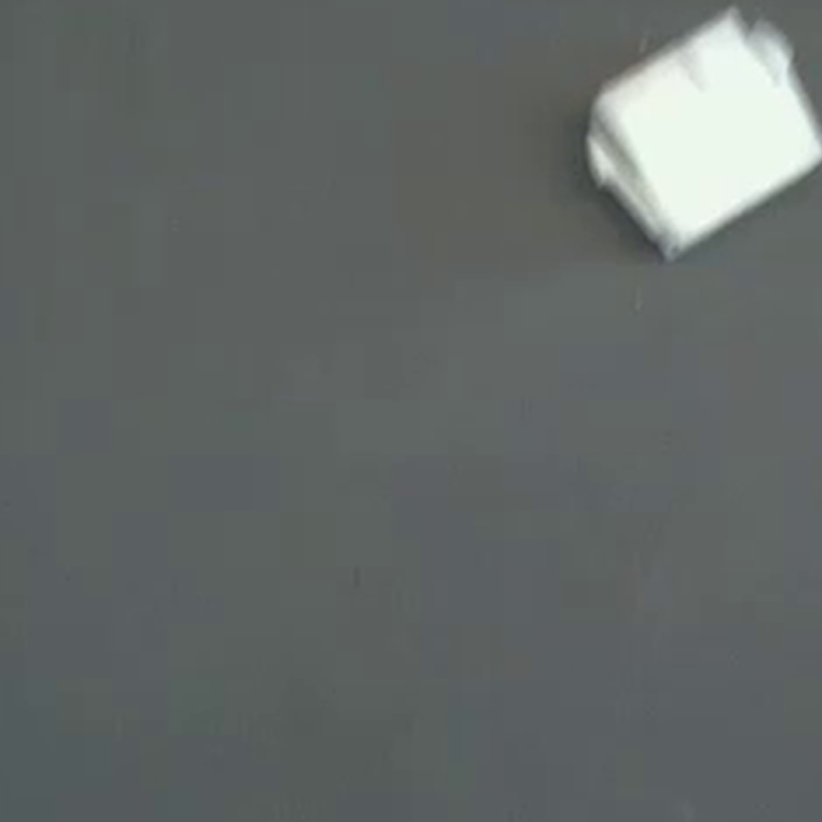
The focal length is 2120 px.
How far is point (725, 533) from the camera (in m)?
0.305
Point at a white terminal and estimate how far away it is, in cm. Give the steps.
Position in the image: (708, 127)
Edge pixels: (609, 188), (792, 78)
Span in the image = sqrt((792 - 609)^2 + (188 - 78)^2) = 214 px
Physical span: about 3.0 cm
Depth = focal length * physical span / span in the image = 2120 * 3.0 / 214 = 29.7 cm
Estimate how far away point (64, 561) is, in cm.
30.1
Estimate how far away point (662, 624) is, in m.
0.304
